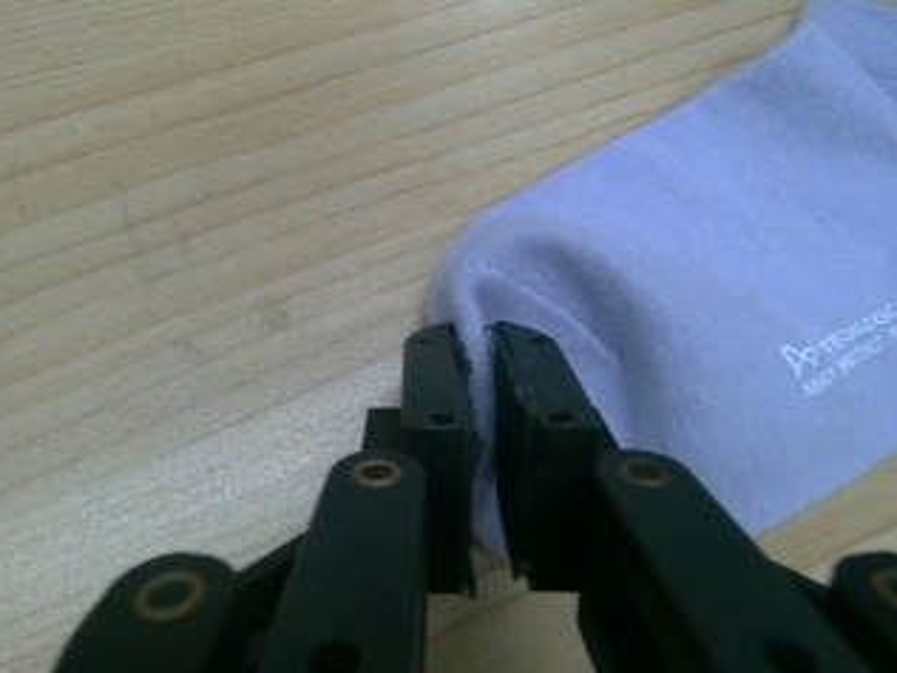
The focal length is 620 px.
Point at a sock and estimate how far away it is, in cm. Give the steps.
Location: (756, 262)
Opposite edges: (675, 112), (893, 451)
Size in the image = sqrt((893 - 675)^2 + (451 - 112)^2) = 403 px
Physical size: about 7.4 cm
Distance from the camera = focal length * physical size / size in the image = 620 * 7.4 / 403 = 11.4 cm
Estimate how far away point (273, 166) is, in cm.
12.5
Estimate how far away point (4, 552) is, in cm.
9.8
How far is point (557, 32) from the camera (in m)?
0.14
